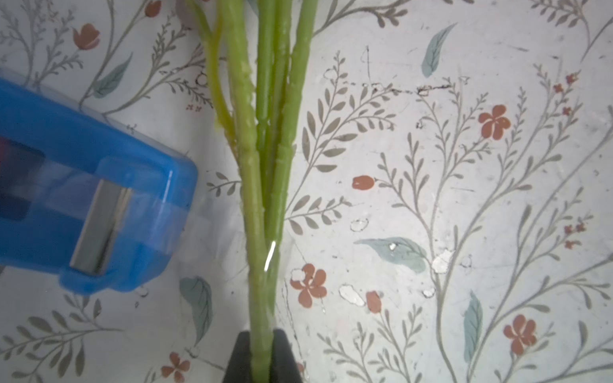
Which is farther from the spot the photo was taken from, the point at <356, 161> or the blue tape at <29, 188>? point at <356, 161>
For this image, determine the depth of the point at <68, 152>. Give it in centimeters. 8
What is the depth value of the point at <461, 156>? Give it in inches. 5
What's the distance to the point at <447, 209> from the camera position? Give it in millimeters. 129
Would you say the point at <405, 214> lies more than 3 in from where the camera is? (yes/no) Yes
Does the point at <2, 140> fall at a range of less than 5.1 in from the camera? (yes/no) Yes
